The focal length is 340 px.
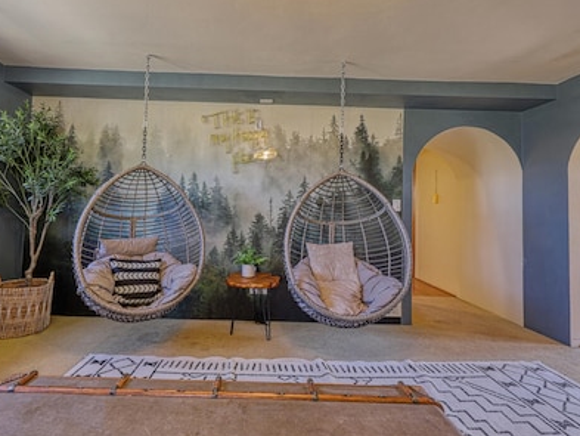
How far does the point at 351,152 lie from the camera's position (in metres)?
3.64

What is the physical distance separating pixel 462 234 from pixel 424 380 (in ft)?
9.47

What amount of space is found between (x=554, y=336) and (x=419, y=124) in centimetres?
231

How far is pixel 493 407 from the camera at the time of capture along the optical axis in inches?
84.5

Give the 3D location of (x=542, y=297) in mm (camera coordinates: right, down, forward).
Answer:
(2359, 737, 3495)

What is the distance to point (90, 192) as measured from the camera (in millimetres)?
3345

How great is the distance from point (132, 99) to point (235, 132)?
1.13 meters

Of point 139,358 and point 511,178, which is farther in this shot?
point 511,178

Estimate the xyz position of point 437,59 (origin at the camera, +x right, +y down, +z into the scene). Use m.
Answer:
(1.19, -1.31, 2.84)

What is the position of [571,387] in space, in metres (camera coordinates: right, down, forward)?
(1.81, 1.09, 2.45)

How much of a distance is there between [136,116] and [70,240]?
146 centimetres

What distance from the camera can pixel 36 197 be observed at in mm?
2758

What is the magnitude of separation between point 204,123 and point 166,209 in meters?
0.98

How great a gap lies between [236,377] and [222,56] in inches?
96.7

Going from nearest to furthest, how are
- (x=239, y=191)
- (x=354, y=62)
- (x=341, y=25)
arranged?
(x=341, y=25), (x=354, y=62), (x=239, y=191)

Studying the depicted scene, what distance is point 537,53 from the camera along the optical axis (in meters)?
2.74

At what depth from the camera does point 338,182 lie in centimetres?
357

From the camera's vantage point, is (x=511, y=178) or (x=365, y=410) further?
(x=511, y=178)

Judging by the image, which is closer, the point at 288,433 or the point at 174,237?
the point at 288,433

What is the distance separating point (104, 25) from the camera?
222cm

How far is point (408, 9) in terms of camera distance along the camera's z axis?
6.97 feet

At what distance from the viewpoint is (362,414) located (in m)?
1.10

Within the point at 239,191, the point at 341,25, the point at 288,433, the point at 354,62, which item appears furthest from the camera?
the point at 239,191
